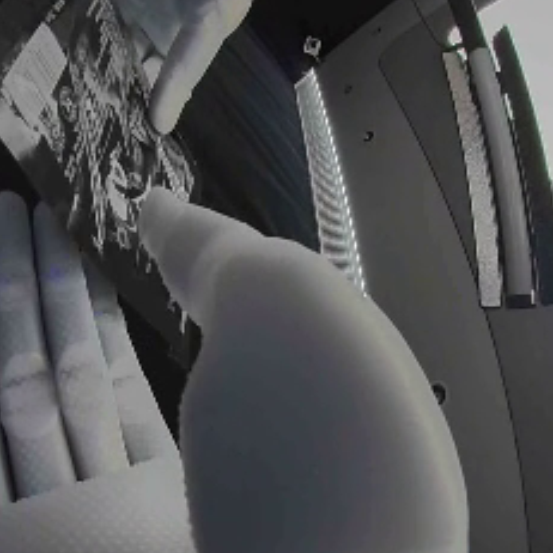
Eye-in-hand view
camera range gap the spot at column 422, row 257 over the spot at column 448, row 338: 21 centimetres.
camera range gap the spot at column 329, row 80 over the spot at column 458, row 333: 127 centimetres.
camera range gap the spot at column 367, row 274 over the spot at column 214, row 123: 33 centimetres.
